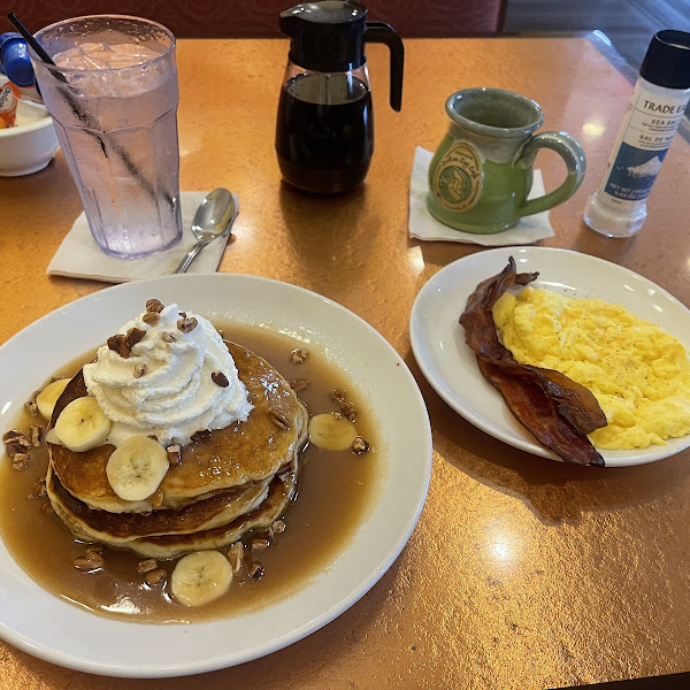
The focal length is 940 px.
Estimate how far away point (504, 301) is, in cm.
59.2
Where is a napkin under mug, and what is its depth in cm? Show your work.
Pixel: (447, 234)
Opposite edges: (409, 199), (553, 234)
Size in the image = √((553 − 409)² + (234 − 199)²) = 148 px
Real size ≈ 10.8 cm
Distance = focal length × real size ÷ size in the image = 940 × 10.8 ÷ 148 = 68.6 cm
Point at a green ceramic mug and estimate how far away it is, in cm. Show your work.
Pixel: (495, 162)
Opposite edges: (441, 221), (541, 108)
Size in the image = √((541 − 441)² + (221 − 108)²) = 151 px
Real size ≈ 10.5 cm
Distance = focal length × real size ÷ size in the image = 940 × 10.5 ÷ 151 = 65.4 cm
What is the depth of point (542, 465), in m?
0.53
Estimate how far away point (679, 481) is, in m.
0.53
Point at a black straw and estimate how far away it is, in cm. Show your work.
Pixel: (83, 113)
Opposite edges: (9, 14), (170, 205)
Size in the image = √((170 − 9)² + (205 − 14)²) = 250 px
Real size ≈ 15.4 cm
Distance = focal length × real size ÷ size in the image = 940 × 15.4 ÷ 250 = 57.9 cm
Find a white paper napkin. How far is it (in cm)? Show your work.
Pixel: (125, 270)
Opposite edges: (50, 266), (227, 238)
Size in the image = √((227 − 50)² + (266 − 238)²) = 179 px
Real size ≈ 12.0 cm
Distance = focal length × real size ÷ size in the image = 940 × 12.0 ÷ 179 = 63.0 cm
